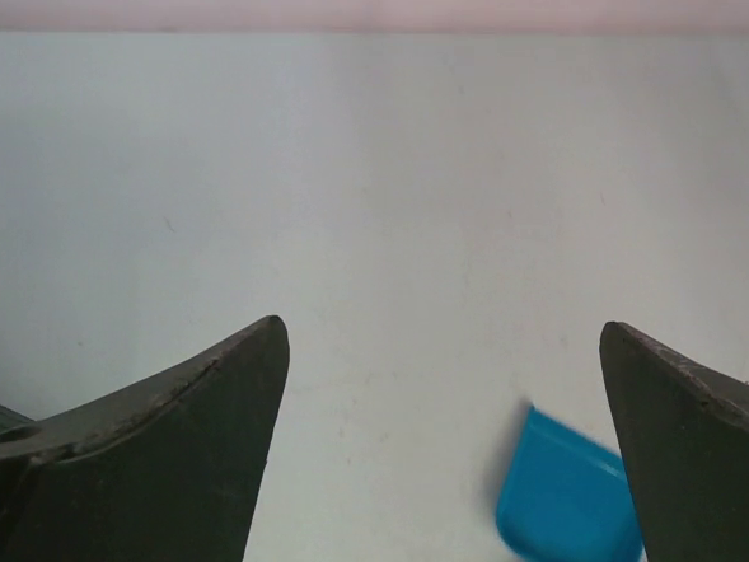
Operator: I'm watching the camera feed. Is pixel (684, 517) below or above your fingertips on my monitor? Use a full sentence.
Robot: In the 2D image, pixel (684, 517) is below the fingertips.
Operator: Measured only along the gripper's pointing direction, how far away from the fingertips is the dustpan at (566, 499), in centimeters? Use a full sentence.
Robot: The forward offset of the dustpan at (566, 499) from the gripper's fingertips along the tool axis is 5.6 cm.
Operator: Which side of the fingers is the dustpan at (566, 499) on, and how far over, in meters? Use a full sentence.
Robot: The left/right displacement of the dustpan at (566, 499) relative to the tool tip is 0.098 m right.
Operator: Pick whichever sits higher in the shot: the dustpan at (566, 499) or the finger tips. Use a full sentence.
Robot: The finger tips are higher in the shot.
